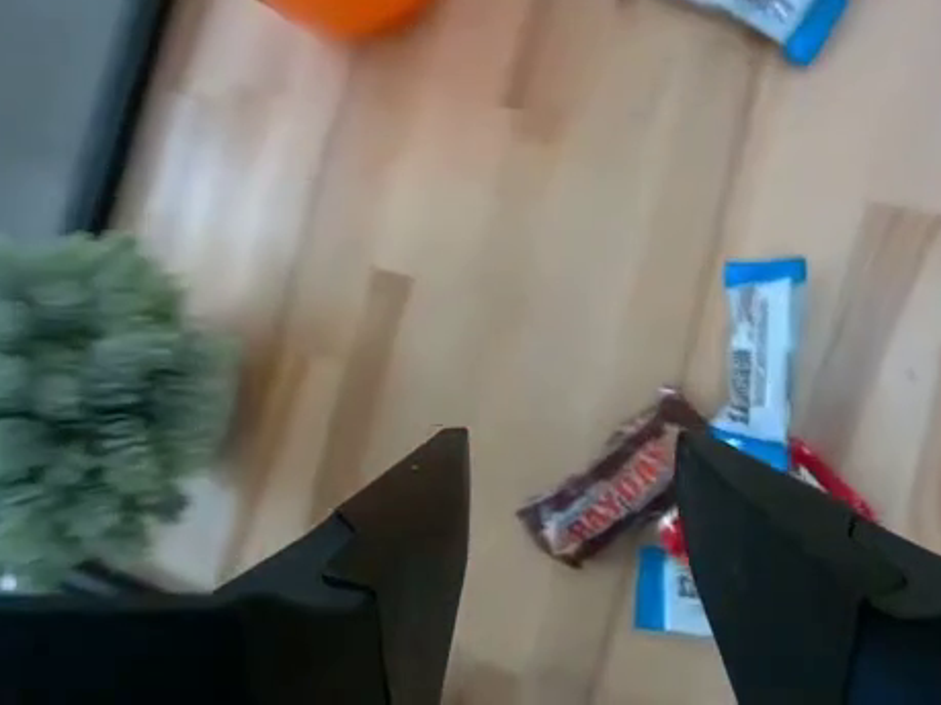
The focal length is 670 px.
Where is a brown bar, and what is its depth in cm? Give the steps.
Location: (603, 505)
Edge pixels: (544, 551), (701, 416)
Apparent size = sqrt((701 - 544)**2 + (551 - 416)**2) = 207 px
Physical size ~ 9.0 cm
Distance from the camera = focal length * physical size / apparent size = 670 * 9.0 / 207 = 29.1 cm
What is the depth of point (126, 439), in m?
0.259
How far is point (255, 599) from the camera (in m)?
0.037
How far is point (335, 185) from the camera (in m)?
0.363
